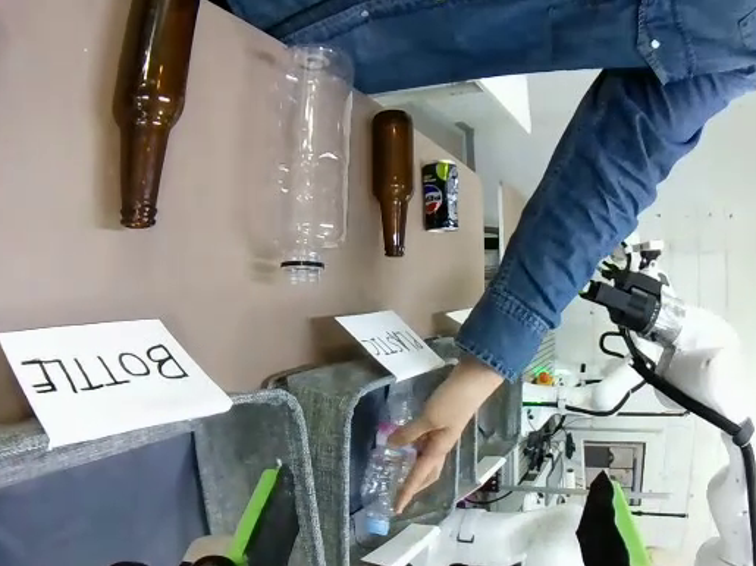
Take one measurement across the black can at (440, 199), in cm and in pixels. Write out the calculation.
Real size ≈ 11.3 cm
Endpoints: (440, 162), (440, 232)
Size in pixels = 232 − 162 = 70 px
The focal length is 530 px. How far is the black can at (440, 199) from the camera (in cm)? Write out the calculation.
Depth = focal length × real size ÷ size in pixels = 530 × 11.3 ÷ 70 = 85.6 cm
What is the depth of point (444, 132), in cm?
347.1
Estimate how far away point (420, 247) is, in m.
0.816
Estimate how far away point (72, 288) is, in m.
0.313
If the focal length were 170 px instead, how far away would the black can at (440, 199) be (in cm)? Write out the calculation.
Depth = focal length × real size ÷ size in pixels = 170 × 11.3 ÷ 70 = 27.4 cm
